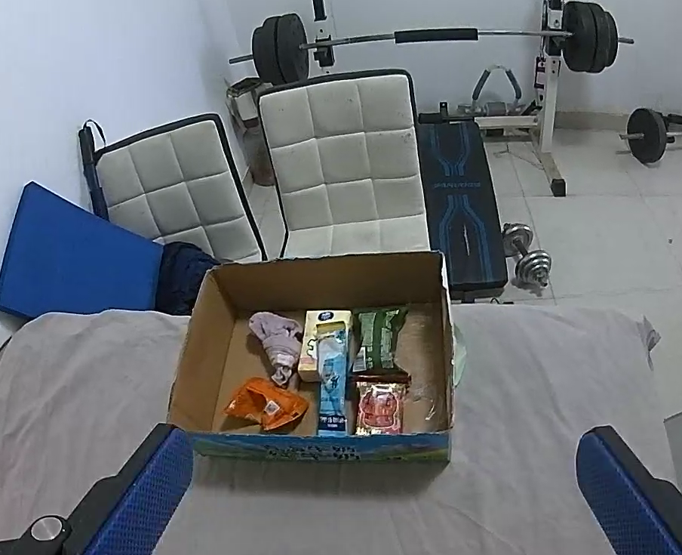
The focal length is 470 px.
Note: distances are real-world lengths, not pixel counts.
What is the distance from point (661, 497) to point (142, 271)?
46.34 inches

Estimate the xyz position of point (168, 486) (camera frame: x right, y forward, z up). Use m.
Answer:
(-0.043, 0.100, -0.050)

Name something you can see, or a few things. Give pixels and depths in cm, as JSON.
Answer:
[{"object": "pink rolled cloth", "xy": [278, 343], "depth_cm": 62.5}, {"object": "green packet", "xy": [378, 337], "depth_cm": 59.6}, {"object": "light blue packet", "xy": [333, 378], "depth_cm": 57.1}, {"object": "barbell rack", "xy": [431, 37], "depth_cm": 163.0}, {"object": "red packet", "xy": [379, 407], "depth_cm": 55.2}, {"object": "orange packet", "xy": [265, 405], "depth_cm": 58.2}]

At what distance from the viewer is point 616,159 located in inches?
75.37

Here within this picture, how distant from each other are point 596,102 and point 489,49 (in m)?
0.646

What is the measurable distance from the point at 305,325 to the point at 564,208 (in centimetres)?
147.2

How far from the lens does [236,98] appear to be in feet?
6.347

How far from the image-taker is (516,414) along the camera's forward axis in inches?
21.26

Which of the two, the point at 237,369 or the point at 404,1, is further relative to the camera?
the point at 404,1

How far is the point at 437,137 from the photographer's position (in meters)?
1.881

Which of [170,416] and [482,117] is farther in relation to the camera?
[482,117]

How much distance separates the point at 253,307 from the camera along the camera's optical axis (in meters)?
0.715

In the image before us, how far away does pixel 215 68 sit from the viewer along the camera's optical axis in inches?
70.89

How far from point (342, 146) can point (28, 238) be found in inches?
30.82

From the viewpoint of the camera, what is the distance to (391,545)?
465 mm

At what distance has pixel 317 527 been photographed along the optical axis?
494 mm

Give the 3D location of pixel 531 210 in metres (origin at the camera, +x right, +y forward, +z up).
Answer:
(0.765, 1.769, 0.276)

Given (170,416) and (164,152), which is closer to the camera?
(170,416)
